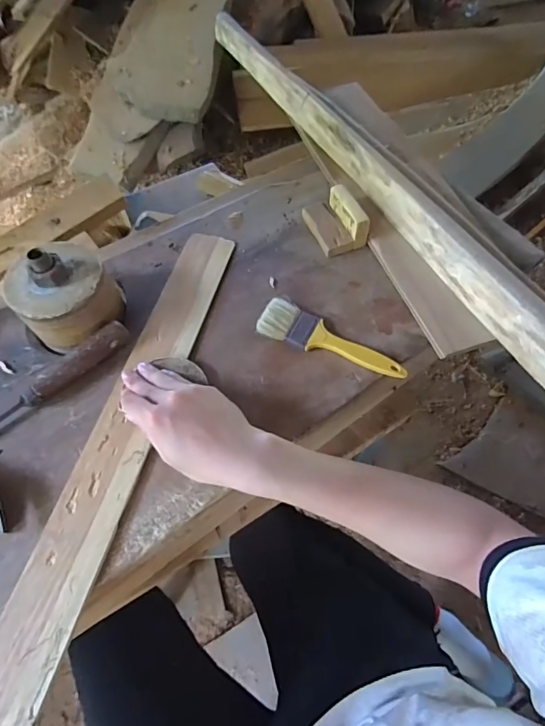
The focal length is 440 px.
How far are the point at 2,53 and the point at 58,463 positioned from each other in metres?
2.065

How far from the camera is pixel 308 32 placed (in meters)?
1.981

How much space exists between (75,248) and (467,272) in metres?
0.448

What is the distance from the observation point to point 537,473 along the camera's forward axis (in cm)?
111.2

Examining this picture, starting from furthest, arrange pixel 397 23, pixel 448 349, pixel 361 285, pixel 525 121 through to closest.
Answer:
1. pixel 397 23
2. pixel 525 121
3. pixel 361 285
4. pixel 448 349

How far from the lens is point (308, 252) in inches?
22.72

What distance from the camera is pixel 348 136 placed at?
0.603 meters

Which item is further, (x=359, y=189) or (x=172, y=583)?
(x=172, y=583)

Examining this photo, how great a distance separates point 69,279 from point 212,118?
1696 millimetres

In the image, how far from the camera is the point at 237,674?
0.961 meters

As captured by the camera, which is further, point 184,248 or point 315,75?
point 315,75

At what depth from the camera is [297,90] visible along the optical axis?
2.195 feet

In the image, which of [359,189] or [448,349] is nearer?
[448,349]

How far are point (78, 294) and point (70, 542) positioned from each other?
0.240m

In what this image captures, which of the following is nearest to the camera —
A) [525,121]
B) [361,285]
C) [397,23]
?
[361,285]

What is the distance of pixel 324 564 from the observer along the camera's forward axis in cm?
73.1

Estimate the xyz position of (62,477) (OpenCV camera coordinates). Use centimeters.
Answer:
(-20.5, 11.2, 45.1)

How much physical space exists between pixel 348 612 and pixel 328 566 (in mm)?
72

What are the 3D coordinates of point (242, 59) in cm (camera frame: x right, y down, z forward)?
(-5.0, -52.3, 74.8)

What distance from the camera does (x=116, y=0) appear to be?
1806 millimetres

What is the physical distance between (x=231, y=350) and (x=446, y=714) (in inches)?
15.02

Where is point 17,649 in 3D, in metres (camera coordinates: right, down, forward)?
(-0.207, 0.234, 0.382)

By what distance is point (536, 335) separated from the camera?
445mm
